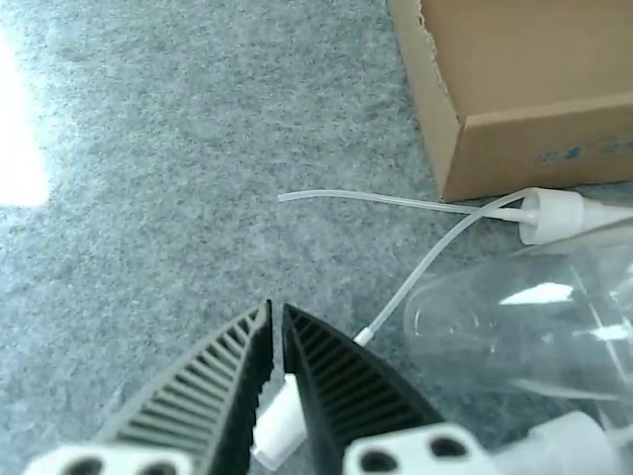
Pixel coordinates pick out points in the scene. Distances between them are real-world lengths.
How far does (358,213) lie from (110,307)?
4.26 inches

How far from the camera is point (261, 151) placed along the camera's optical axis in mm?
201

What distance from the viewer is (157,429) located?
8.1 centimetres

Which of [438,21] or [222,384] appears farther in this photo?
[438,21]

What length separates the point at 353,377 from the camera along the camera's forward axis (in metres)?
0.096

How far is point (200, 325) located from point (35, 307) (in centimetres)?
7.3

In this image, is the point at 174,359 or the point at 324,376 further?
the point at 174,359

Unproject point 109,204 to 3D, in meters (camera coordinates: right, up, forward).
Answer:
(-0.093, 0.016, 0.201)

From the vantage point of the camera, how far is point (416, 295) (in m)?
0.168

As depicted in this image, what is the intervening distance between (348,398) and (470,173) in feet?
0.336

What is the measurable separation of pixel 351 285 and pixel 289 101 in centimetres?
9.4

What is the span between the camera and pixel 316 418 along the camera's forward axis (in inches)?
3.44

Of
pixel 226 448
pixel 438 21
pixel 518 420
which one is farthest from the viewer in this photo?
pixel 438 21

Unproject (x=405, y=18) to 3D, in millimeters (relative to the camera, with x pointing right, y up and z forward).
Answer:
(37, 94, 189)

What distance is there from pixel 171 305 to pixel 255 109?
0.097 meters

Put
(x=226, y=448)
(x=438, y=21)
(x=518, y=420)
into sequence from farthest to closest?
(x=438, y=21)
(x=518, y=420)
(x=226, y=448)

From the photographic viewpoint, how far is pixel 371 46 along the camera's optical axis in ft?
0.708

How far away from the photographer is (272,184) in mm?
194

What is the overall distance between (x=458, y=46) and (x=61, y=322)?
211 millimetres

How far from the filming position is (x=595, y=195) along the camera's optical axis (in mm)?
173

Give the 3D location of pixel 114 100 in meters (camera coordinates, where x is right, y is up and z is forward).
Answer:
(-0.101, 0.070, 0.224)

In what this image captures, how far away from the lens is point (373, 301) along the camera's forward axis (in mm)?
169

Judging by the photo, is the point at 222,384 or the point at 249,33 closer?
the point at 222,384
